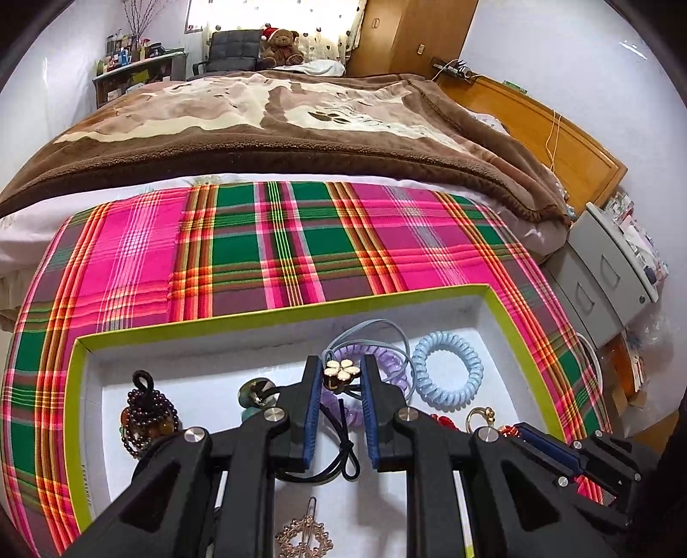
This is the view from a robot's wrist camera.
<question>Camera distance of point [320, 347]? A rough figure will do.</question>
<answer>15 cm.</answer>
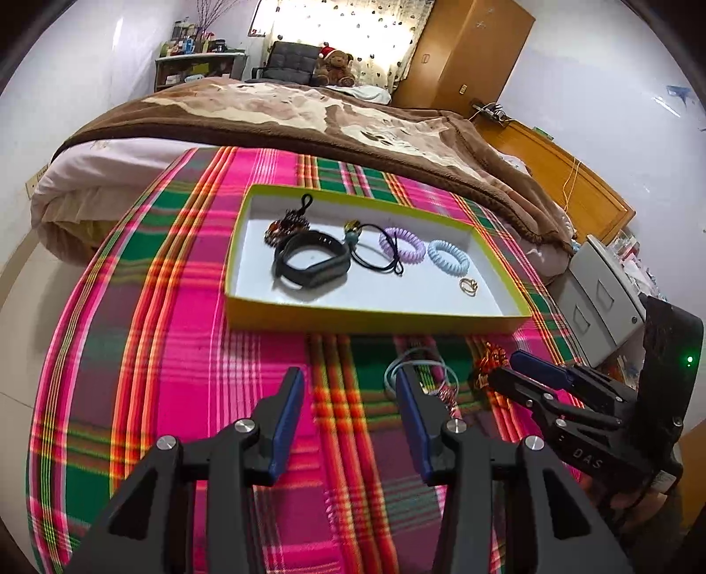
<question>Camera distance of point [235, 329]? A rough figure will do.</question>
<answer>17 cm.</answer>
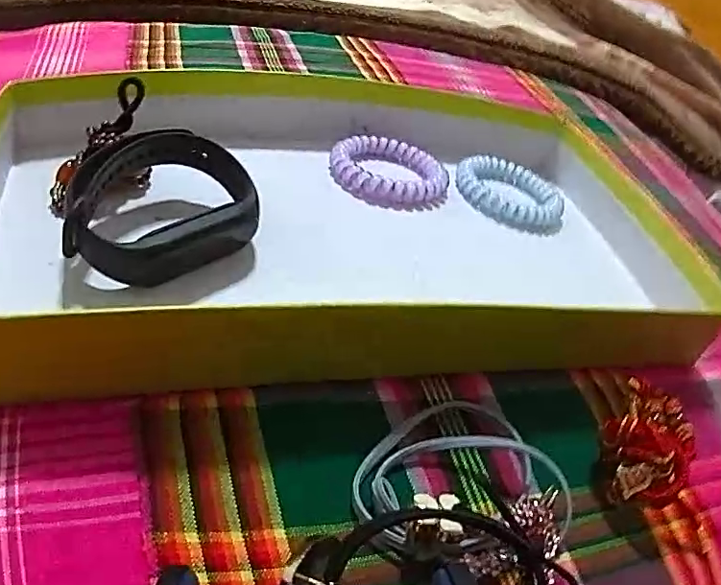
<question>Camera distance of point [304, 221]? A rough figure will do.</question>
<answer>22 cm.</answer>
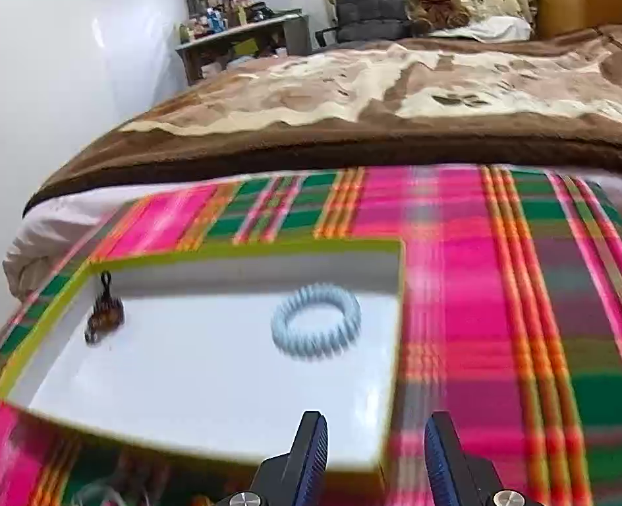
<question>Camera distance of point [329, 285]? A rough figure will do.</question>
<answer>27 cm.</answer>
